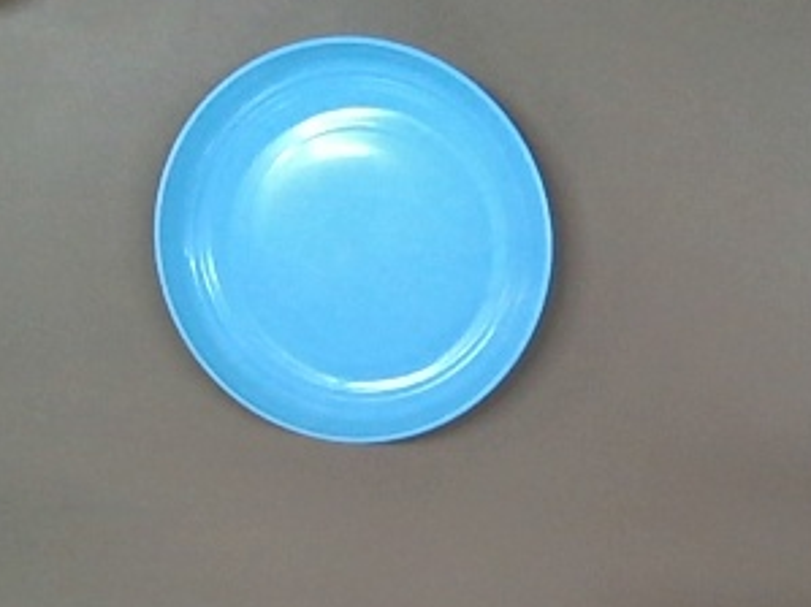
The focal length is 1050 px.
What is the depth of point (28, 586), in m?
0.59
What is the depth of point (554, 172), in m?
0.53
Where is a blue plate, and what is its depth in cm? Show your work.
Position in the image: (351, 207)
Endpoints: (352, 39), (352, 440)
Apparent size = 440 − 39 = 401 px
Physical size ≈ 19.8 cm
Distance from the camera = focal length × physical size ÷ apparent size = 1050 × 19.8 ÷ 401 = 51.8 cm
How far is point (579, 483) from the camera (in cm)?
56.8
